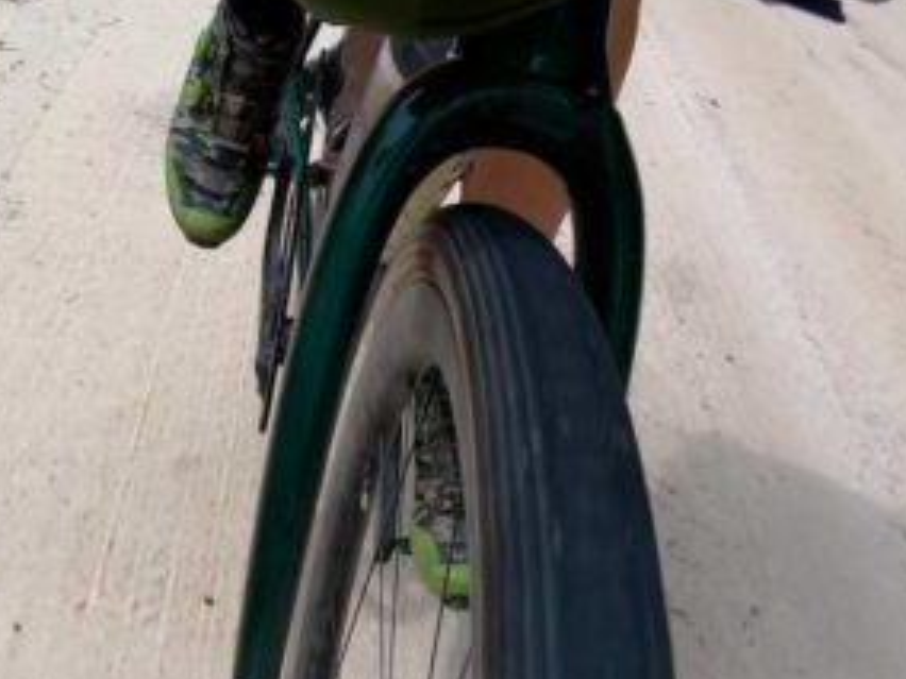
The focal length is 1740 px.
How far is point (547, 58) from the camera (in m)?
0.91
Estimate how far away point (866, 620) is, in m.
1.71
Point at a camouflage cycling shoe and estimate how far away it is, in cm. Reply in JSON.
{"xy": [224, 129], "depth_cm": 148.1}
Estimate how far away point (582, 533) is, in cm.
76.9
